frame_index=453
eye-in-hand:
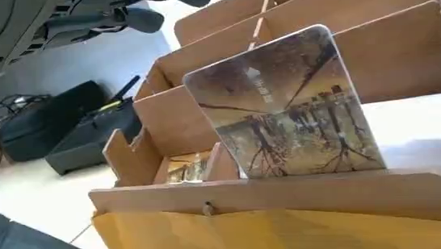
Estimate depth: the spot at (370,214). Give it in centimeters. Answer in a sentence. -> The spot at (370,214) lies at roughly 12.0 centimeters from the camera.
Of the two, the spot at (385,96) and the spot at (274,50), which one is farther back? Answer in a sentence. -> Between the spot at (385,96) and the spot at (274,50), the more distant from the lens is the spot at (385,96).
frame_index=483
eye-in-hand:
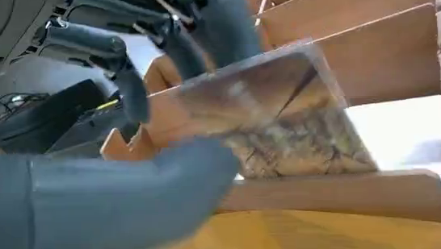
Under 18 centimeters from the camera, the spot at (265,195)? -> Yes
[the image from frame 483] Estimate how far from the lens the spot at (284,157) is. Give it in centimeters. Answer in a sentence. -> The estimated depth of the spot at (284,157) from the camera is 12.8 centimeters.
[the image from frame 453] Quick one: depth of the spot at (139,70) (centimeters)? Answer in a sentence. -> The spot at (139,70) lies at roughly 83.0 centimeters from the camera.
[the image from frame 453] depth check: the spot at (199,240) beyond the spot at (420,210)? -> Yes
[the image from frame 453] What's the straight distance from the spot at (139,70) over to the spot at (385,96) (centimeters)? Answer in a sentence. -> In the real scene, the spot at (139,70) and the spot at (385,96) are separated by 71.5 centimeters, point to point.
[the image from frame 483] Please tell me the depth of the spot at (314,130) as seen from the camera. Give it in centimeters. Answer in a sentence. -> Judging by eye, the spot at (314,130) is 11.5 centimeters from the camera.
